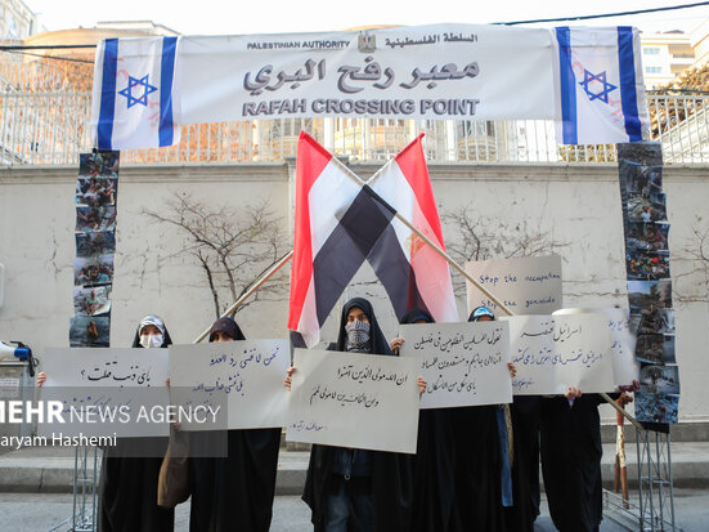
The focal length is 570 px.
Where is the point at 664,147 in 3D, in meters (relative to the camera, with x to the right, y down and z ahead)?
(5.37, -2.05, 10.07)

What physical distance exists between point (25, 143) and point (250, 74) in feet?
20.7

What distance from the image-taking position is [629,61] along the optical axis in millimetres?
4944

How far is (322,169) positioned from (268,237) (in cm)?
449

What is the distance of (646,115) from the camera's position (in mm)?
4860

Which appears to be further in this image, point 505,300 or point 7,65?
point 7,65

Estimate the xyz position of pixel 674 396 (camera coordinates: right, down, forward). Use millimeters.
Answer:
(2511, 1019, 4557)

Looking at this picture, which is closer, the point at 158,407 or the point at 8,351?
the point at 158,407

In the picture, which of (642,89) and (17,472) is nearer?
(642,89)

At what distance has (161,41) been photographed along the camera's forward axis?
16.0 feet

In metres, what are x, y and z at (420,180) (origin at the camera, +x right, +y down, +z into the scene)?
(0.52, -0.68, 4.58)

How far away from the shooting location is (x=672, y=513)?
4414mm

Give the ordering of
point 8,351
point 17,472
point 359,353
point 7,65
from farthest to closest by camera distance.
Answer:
point 7,65 > point 8,351 > point 17,472 > point 359,353

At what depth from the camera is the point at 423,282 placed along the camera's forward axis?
14.8 feet

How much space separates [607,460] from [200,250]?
6250 mm

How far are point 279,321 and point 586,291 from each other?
4630 mm

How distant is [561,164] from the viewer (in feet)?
29.2

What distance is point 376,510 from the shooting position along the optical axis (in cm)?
355

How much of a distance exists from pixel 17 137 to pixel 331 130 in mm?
5238

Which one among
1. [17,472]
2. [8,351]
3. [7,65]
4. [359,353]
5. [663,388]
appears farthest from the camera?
[7,65]

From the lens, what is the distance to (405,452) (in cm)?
342

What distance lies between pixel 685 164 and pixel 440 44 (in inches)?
240

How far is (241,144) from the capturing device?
903 centimetres
